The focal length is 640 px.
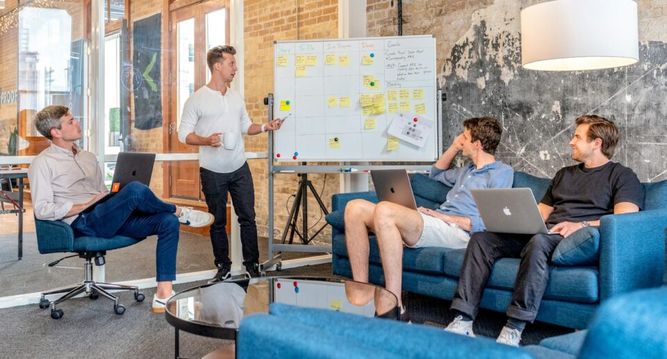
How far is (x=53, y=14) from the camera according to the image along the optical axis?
14.1ft

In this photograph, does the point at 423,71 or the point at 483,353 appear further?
the point at 423,71

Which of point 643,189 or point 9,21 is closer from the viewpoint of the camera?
point 643,189

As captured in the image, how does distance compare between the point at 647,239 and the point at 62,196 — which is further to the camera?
the point at 62,196

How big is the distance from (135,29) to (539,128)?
2969mm

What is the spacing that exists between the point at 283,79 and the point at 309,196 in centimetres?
130

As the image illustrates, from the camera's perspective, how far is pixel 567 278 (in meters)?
2.98

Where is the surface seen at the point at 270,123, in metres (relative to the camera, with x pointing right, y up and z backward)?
(-0.48, 0.43, -4.86)

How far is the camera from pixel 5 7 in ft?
13.7

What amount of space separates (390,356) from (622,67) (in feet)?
11.9

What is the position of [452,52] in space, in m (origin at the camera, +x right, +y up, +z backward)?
(0.92, 0.98, -4.89)

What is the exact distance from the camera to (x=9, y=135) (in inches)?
163

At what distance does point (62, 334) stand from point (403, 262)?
192cm

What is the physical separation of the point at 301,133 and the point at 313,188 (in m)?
0.56

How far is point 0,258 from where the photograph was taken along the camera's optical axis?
4.18m

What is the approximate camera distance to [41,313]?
384 cm

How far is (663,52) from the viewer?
3.77 m

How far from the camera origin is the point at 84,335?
11.0ft

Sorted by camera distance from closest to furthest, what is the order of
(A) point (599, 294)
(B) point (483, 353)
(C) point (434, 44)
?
(B) point (483, 353)
(A) point (599, 294)
(C) point (434, 44)

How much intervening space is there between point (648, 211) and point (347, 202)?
1.93 m

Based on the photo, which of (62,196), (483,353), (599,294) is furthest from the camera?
(62,196)

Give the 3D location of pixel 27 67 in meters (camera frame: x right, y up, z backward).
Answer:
(-2.02, 0.74, -4.20)

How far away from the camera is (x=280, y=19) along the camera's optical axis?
229 inches
